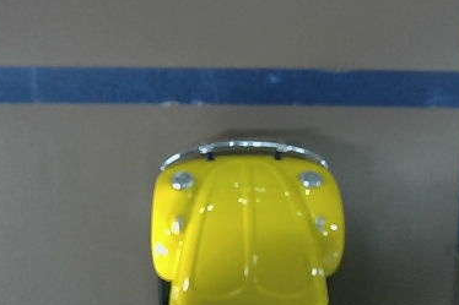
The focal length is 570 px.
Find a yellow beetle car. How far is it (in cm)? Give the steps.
Position in the image: (248, 223)
Opposite edges: (171, 289), (325, 289)
Size in the image = 325 − 171 = 154 px
Physical size ≈ 3.5 cm
Depth = focal length × physical size / size in the image = 570 × 3.5 / 154 = 13.0 cm
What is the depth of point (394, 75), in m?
0.154
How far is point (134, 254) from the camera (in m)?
0.160
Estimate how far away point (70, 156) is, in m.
0.156
